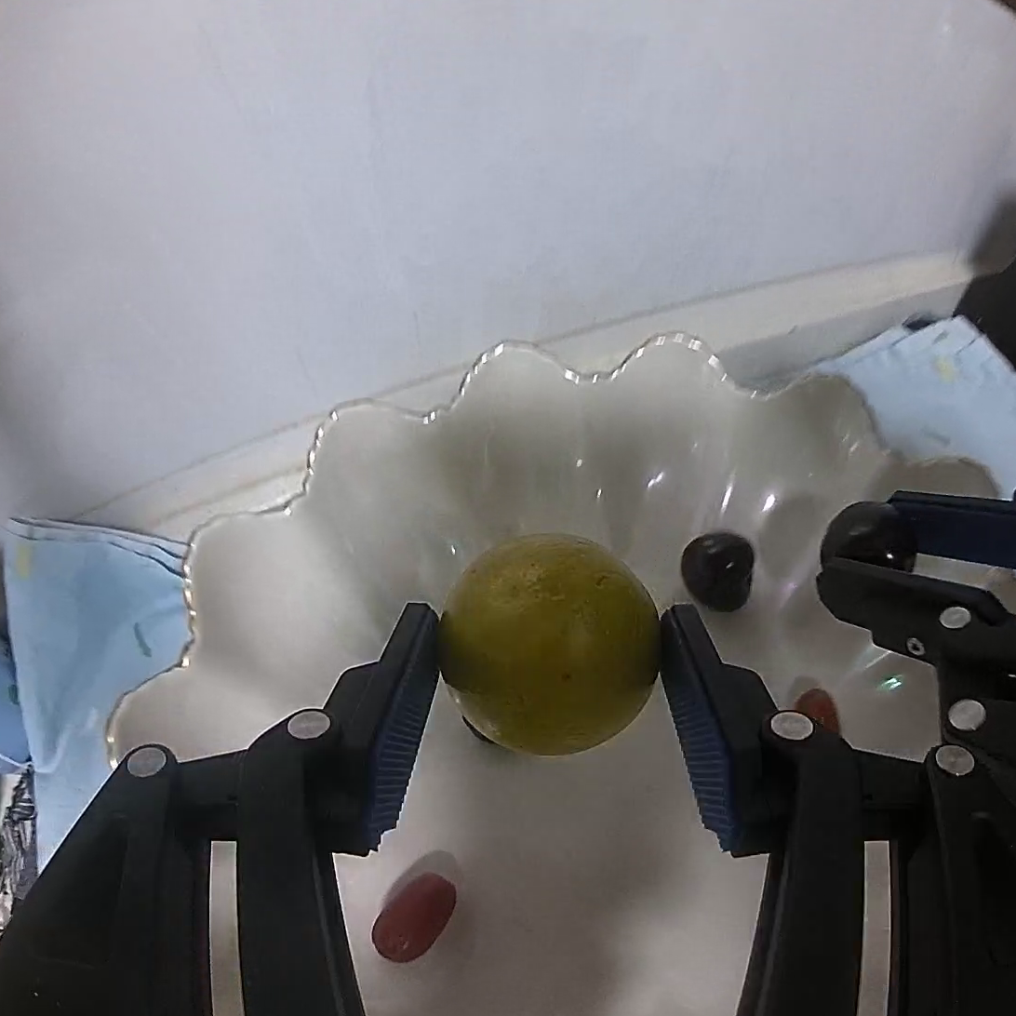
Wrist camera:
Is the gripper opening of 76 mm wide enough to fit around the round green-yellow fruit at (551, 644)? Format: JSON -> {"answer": true}
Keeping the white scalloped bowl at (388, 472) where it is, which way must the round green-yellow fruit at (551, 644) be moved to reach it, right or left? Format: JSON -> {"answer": "left"}
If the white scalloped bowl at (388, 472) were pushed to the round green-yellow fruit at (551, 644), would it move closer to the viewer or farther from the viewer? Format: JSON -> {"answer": "closer"}
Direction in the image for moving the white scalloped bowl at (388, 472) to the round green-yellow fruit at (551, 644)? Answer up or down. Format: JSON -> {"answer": "down"}
